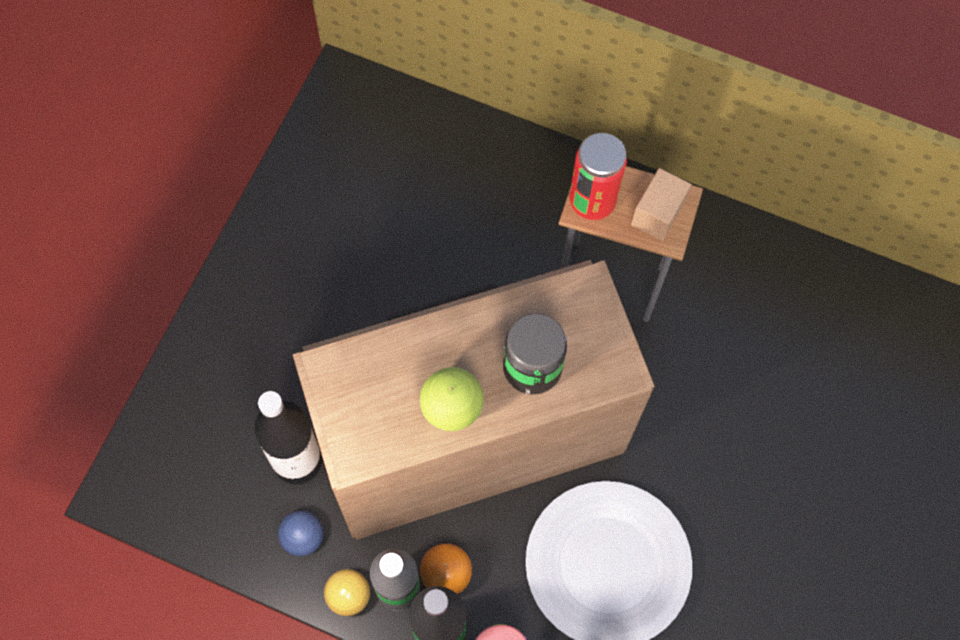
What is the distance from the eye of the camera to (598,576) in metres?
1.91

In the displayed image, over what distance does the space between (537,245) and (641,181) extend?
1.016 ft

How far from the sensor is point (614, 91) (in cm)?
200.3

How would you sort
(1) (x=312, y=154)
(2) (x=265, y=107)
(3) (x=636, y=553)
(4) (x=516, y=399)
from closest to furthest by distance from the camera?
1. (4) (x=516, y=399)
2. (3) (x=636, y=553)
3. (1) (x=312, y=154)
4. (2) (x=265, y=107)

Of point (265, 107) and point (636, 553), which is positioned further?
point (265, 107)

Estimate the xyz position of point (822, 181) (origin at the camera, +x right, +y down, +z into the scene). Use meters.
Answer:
(0.531, -0.215, 1.987)

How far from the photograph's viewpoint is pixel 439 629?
65.85 inches

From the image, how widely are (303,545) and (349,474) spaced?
0.28 m

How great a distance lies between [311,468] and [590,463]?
42.6cm

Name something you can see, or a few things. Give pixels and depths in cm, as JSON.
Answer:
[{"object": "bottle", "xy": [395, 579], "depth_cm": 174.1}, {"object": "plate", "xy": [609, 563], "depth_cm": 192.1}]

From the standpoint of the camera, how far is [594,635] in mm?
1871

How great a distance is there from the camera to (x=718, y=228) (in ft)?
6.97

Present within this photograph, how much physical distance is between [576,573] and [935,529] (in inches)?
21.75

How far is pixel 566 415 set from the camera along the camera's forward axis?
1672mm

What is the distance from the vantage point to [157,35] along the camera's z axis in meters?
3.02

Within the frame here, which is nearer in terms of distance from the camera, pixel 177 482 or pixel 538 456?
pixel 538 456

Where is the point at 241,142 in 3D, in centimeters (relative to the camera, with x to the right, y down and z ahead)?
(-54.3, -40.4, 291.8)

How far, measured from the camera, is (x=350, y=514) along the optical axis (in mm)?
1777
